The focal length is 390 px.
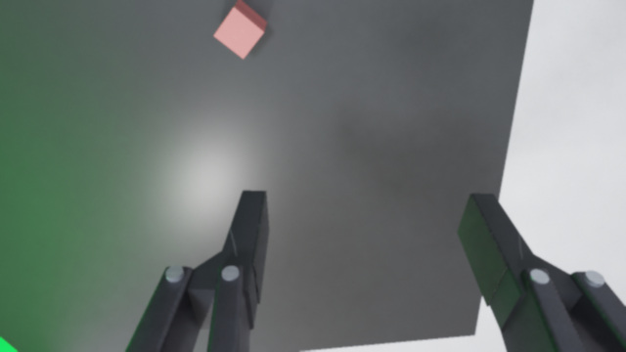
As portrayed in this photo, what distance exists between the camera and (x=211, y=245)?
1.620ft

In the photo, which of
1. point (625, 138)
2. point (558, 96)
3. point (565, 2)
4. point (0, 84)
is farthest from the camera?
point (625, 138)

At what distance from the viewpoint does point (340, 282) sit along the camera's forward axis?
0.540 meters

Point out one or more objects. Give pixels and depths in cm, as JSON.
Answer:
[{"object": "cube", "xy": [241, 28], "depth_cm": 30.3}]

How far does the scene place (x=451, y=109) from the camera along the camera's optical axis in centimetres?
37.9

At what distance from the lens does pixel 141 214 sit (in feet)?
1.509

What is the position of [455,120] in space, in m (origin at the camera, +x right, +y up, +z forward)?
(0.143, 0.055, 0.387)

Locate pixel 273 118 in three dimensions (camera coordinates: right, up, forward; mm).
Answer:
(-39, 57, 384)

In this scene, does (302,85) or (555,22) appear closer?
(302,85)

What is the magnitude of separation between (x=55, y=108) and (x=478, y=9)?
399mm

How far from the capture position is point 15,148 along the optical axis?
402 millimetres

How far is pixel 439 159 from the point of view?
0.416 meters

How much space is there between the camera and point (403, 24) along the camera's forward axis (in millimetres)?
330

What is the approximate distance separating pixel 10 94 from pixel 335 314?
1.589 feet

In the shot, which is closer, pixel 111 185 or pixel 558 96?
pixel 111 185

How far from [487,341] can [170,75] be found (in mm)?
1946

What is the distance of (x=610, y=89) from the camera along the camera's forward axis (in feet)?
3.431

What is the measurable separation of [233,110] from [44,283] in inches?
15.57
